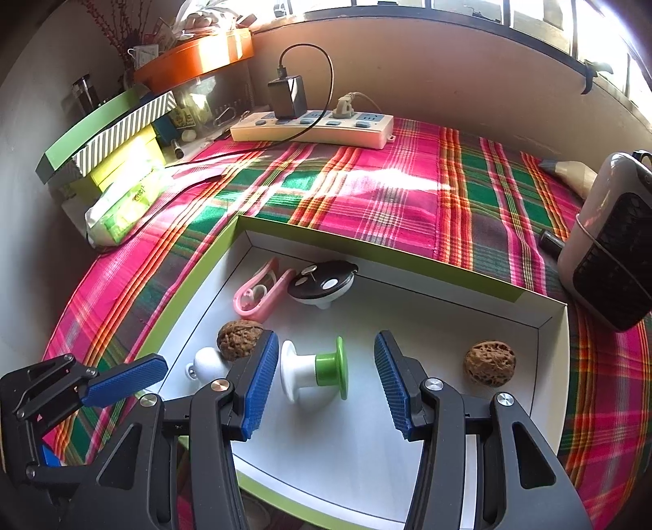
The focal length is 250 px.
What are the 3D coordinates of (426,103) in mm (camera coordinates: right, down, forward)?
(187, -310, 351)

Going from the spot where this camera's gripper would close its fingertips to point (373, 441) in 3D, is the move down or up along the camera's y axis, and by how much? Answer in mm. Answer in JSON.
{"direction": "down", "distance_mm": 54}

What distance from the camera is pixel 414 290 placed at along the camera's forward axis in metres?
0.158

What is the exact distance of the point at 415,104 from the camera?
36.2cm

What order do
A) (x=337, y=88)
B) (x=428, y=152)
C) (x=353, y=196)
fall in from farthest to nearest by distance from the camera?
(x=337, y=88)
(x=428, y=152)
(x=353, y=196)

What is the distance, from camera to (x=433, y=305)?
15.2 centimetres

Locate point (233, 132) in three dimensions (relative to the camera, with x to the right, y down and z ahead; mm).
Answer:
(-151, -235, 350)

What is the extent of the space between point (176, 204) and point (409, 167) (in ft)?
0.926

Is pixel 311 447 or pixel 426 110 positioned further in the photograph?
pixel 426 110

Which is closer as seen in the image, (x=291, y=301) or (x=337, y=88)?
(x=291, y=301)

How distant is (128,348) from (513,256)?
13.31 inches

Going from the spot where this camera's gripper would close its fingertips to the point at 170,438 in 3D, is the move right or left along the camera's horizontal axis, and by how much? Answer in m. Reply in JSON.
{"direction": "left", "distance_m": 0.053}

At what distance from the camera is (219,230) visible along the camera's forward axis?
224mm

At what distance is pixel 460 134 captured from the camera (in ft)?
1.006

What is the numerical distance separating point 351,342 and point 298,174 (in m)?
0.197

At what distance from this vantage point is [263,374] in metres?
0.090

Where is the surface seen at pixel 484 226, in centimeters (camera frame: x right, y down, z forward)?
(14.5, -4.3, 19.0)

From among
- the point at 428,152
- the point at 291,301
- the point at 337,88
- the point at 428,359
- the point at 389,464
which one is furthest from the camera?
the point at 337,88

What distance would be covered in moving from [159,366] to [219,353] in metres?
0.038

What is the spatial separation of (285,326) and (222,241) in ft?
0.247

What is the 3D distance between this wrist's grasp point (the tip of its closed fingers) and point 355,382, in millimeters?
30

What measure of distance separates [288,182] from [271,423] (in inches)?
8.94

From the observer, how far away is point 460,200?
0.211 meters

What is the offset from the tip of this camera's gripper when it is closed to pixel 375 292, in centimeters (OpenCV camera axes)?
(3.3, -2.4, 3.5)

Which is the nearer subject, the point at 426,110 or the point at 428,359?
the point at 428,359

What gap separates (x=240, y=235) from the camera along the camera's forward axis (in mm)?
184

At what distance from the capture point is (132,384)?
0.321 feet
